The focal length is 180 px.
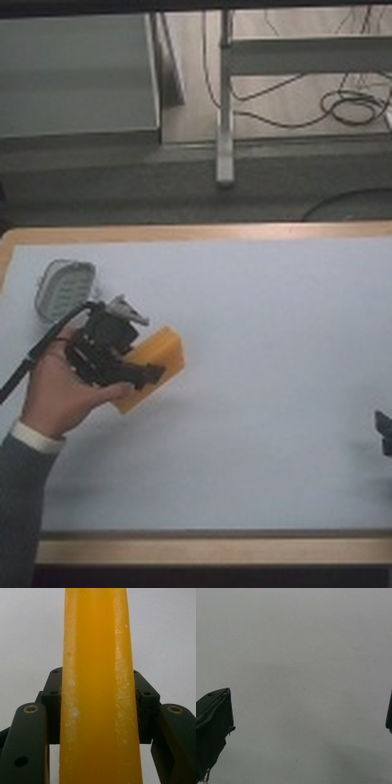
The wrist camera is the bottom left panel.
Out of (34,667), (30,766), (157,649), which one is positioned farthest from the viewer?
(157,649)

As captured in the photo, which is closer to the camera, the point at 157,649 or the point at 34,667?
the point at 34,667

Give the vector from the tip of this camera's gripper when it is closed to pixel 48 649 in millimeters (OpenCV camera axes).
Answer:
(-55, -40, 105)

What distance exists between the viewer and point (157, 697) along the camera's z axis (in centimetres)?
8.2

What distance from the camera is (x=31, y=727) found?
65mm

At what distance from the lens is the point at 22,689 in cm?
19.5

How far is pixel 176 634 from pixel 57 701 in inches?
8.60

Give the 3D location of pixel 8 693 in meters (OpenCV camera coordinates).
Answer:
(-0.101, 0.009, 0.191)

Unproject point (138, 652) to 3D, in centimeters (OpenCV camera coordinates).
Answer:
(5.1, -4.3, 23.0)

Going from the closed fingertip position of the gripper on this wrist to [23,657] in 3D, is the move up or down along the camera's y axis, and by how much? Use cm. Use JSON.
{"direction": "up", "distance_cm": 3.0}

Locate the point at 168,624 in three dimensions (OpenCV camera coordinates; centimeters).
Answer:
(9.5, -8.3, 24.8)

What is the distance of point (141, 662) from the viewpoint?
8.93 inches

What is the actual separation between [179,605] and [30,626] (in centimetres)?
20.7

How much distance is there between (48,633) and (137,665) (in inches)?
4.66

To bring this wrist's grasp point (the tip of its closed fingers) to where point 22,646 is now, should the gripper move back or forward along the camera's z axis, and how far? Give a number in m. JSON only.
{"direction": "forward", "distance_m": 0.101}

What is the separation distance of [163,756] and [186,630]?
22.2 centimetres

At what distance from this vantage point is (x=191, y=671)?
0.771ft

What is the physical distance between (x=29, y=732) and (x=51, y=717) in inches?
0.81

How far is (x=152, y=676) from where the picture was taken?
224mm

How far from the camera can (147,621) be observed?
0.244 metres

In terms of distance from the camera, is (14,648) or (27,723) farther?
(14,648)

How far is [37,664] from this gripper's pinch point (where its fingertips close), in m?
0.120

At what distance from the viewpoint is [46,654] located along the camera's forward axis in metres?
0.211

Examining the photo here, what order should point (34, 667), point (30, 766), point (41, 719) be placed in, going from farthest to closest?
point (34, 667) → point (41, 719) → point (30, 766)

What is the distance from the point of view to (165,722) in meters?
0.073

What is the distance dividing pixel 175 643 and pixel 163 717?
195 millimetres

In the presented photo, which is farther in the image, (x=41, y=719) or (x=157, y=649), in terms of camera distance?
(x=157, y=649)
